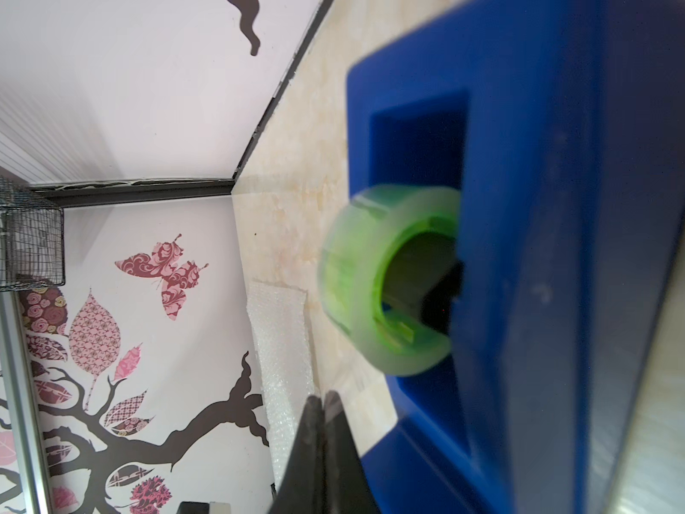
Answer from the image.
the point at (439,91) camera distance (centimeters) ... 6.1
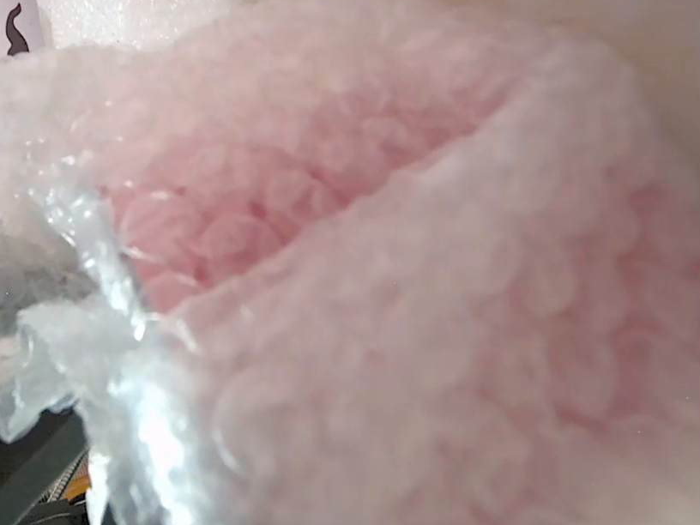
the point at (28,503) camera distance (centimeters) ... 12.3
